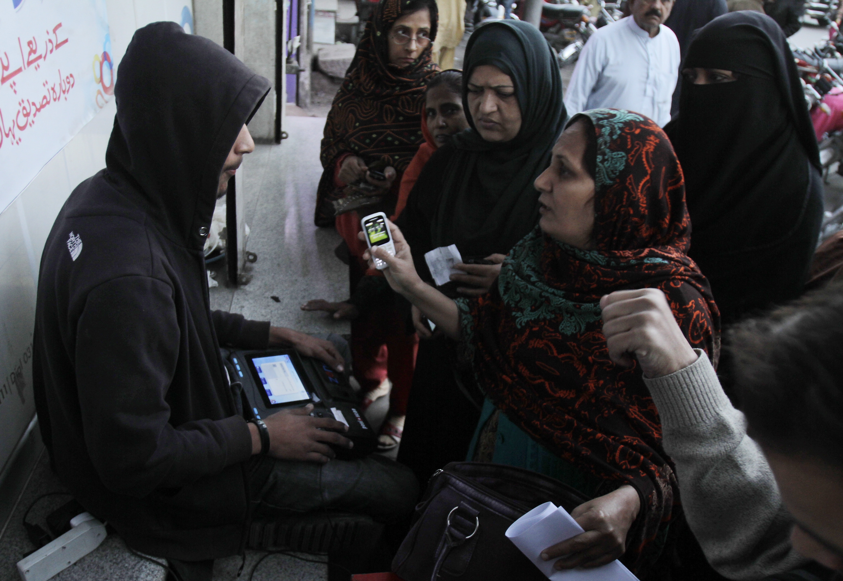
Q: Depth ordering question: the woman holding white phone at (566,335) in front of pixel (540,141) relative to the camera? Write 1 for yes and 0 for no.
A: 1
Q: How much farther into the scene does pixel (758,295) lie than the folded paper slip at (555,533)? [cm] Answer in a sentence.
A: Pixel (758,295) is farther from the camera than the folded paper slip at (555,533) by 70 cm.
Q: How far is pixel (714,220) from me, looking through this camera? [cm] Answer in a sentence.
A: Measured from the camera, pixel (714,220) is 193 cm away.
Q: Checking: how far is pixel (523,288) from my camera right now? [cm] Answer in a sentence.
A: The scene depth at pixel (523,288) is 155 cm.
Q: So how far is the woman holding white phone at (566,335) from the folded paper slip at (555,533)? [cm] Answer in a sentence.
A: From the woman holding white phone at (566,335) to the folded paper slip at (555,533) it is 42 cm.
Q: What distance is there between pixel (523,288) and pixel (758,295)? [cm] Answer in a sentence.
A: The segment joining pixel (523,288) and pixel (758,295) has a length of 67 cm.
